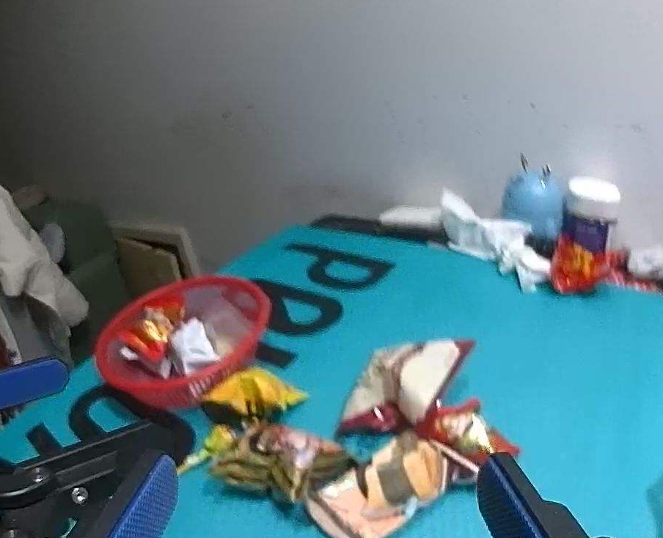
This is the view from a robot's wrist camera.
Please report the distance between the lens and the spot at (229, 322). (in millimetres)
427
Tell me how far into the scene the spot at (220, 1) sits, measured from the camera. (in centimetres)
70.0
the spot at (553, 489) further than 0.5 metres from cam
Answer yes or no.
No.
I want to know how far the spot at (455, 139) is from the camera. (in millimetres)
607
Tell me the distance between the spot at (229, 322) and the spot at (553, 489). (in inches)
12.6
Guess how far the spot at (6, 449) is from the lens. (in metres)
0.346
